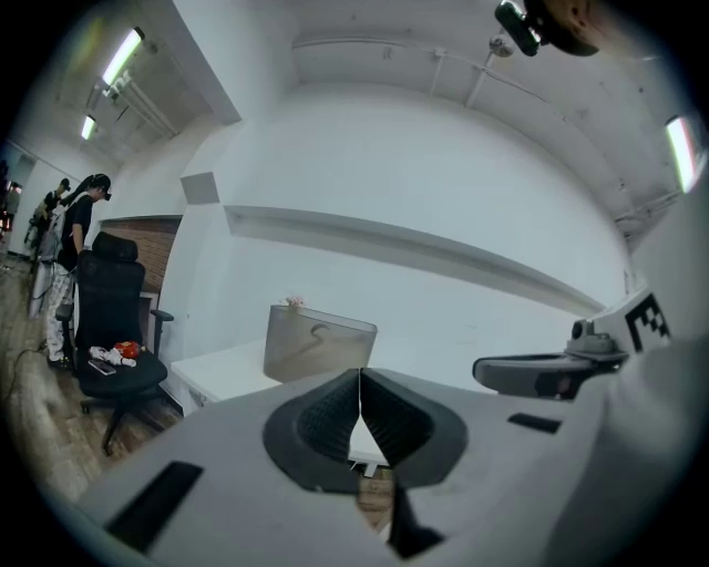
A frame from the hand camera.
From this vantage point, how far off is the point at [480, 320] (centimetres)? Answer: 85.8cm
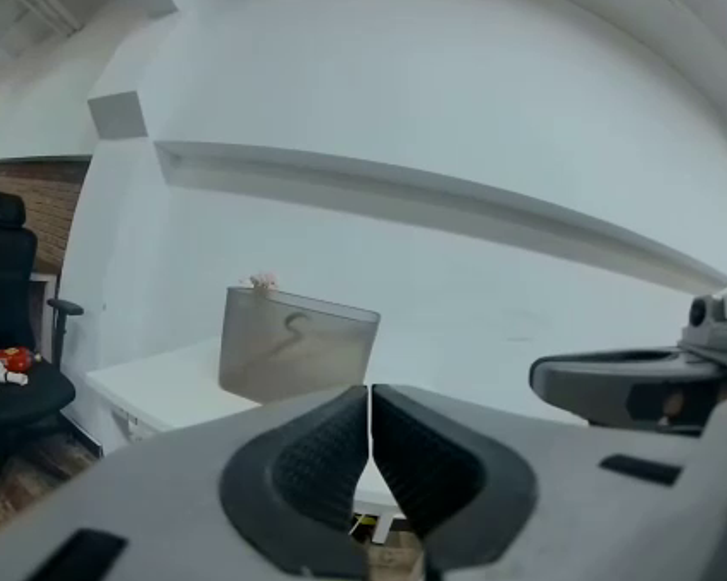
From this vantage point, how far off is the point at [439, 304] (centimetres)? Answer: 94.9cm
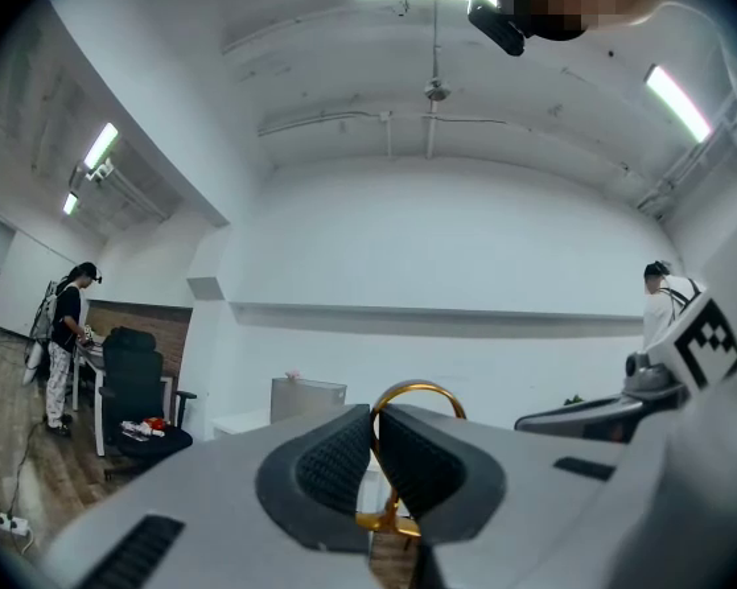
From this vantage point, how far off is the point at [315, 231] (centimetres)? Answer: 153.2cm
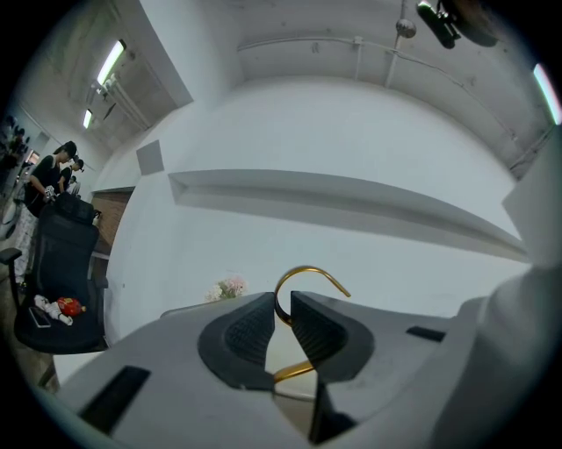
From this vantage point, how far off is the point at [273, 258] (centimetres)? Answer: 55.6cm
